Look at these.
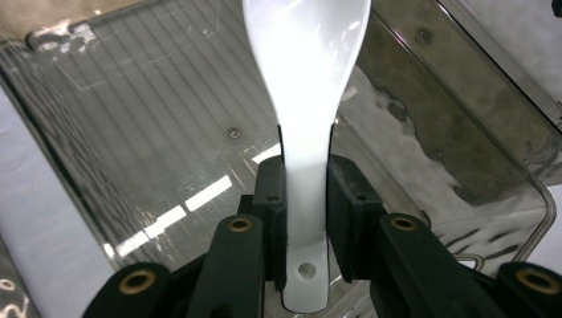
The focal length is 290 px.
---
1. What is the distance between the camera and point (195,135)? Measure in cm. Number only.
18.2
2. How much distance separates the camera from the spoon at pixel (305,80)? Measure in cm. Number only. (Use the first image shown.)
8.6
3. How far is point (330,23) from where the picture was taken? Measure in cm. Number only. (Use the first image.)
8.5
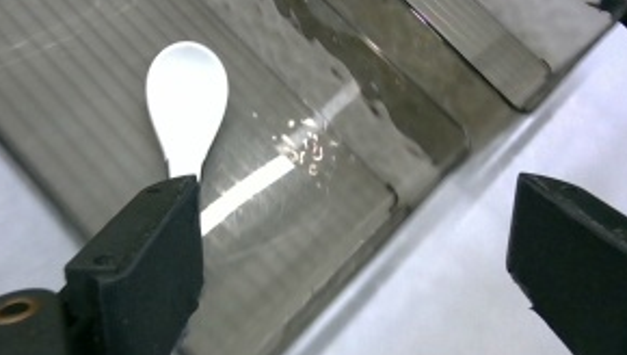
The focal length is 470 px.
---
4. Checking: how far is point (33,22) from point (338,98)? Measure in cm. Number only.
18.2
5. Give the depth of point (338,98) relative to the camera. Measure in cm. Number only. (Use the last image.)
29.5
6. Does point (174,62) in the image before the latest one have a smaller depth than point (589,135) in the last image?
yep
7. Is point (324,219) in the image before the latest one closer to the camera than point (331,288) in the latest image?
yep
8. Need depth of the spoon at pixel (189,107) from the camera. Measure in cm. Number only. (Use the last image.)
25.2
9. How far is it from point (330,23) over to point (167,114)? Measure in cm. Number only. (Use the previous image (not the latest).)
13.1
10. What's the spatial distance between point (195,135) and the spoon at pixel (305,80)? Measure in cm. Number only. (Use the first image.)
11.4
